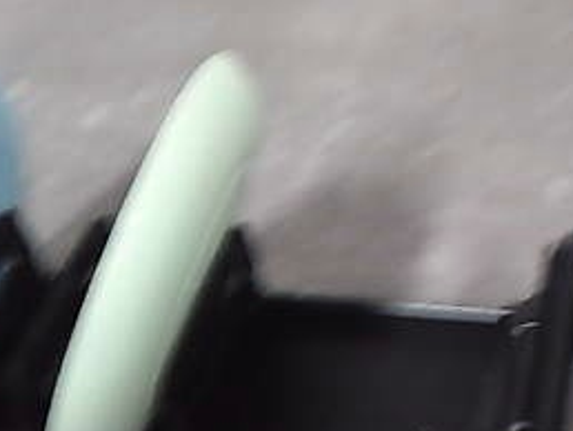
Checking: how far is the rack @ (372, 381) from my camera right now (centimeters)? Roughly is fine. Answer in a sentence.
Relative to the camera, the rack @ (372, 381) sits at a depth of 50 centimeters.

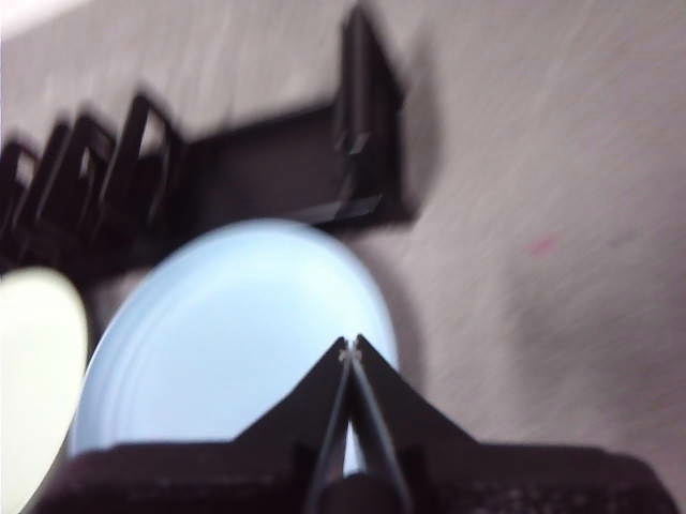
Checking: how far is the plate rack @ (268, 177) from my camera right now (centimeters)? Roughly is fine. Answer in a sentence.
Relative to the camera, the plate rack @ (268, 177) sits at a depth of 36 centimeters.

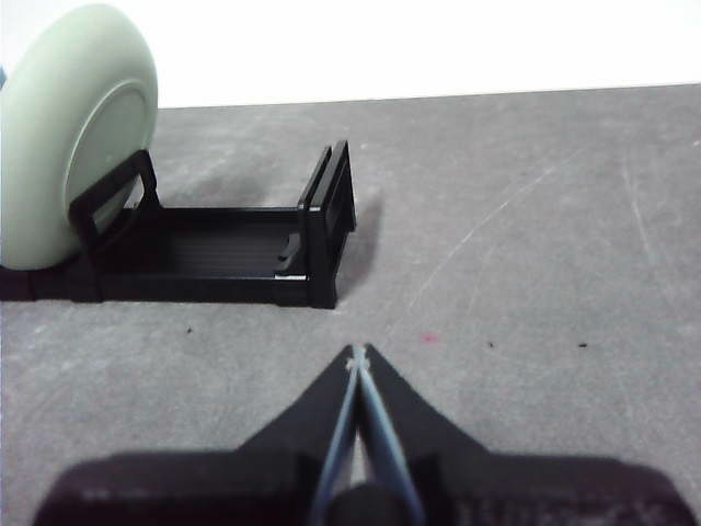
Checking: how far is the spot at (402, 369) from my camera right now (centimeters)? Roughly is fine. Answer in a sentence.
Relative to the camera, the spot at (402, 369) sits at a depth of 29 centimeters.

